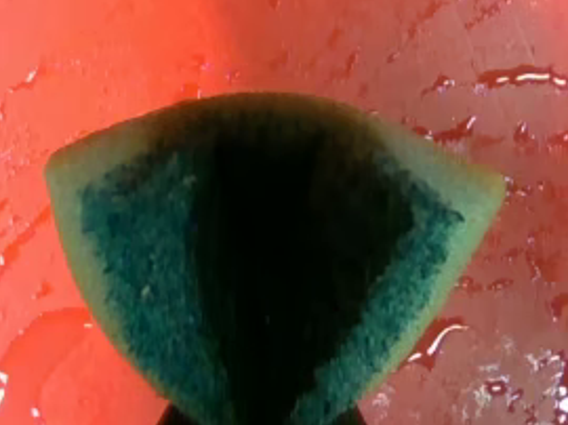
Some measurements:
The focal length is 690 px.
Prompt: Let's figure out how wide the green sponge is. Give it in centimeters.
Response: 4 cm.

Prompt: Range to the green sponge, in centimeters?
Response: 8 cm.

